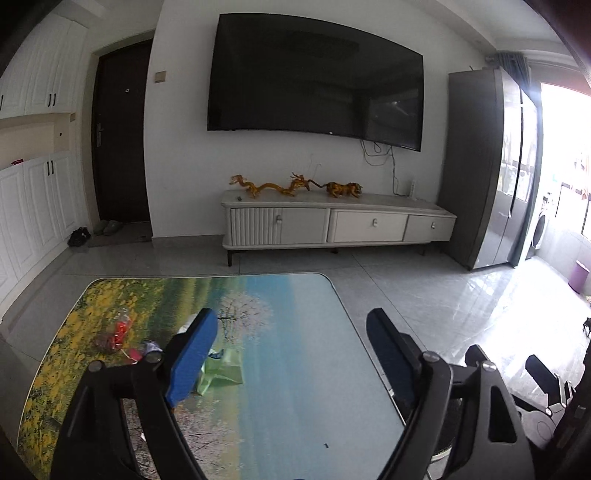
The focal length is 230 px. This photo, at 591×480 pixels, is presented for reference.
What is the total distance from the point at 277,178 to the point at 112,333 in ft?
4.440

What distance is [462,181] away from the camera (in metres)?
1.467

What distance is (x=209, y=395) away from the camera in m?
0.233

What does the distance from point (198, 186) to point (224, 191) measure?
0.610 feet

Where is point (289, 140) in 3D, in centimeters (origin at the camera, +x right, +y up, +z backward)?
(-1.9, 70.8, -135.6)

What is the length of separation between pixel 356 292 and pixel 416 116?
1423mm

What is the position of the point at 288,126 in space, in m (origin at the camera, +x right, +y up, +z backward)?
(-0.023, 0.768, -1.276)

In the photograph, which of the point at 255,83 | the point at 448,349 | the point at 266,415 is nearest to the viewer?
the point at 266,415

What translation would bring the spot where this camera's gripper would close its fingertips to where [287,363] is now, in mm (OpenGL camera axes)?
(-7, -127, -163)

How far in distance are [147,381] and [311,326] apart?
1.082 ft

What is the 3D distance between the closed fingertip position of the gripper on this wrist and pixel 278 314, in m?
0.267

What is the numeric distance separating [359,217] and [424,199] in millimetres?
910

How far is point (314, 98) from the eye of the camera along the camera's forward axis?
121.3 cm

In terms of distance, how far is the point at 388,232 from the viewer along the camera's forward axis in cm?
149.6

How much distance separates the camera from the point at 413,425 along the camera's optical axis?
43 millimetres

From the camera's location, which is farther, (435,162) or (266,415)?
(435,162)

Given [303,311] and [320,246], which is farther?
[320,246]

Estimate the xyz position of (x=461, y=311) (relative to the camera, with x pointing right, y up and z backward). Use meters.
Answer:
(1.015, -0.372, -1.051)

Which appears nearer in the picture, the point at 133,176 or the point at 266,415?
the point at 266,415

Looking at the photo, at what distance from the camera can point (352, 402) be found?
0.236 m

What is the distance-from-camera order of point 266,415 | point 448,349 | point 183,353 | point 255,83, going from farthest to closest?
point 255,83, point 448,349, point 266,415, point 183,353

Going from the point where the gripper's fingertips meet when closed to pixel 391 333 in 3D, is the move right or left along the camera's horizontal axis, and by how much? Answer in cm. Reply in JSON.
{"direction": "right", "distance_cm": 4.3}

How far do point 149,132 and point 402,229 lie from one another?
1.910 meters

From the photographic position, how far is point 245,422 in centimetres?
20.5

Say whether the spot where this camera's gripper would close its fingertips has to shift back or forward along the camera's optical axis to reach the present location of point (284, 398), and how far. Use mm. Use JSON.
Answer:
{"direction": "forward", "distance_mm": 111}

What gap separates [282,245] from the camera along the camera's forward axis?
1.379 m

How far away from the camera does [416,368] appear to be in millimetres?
66
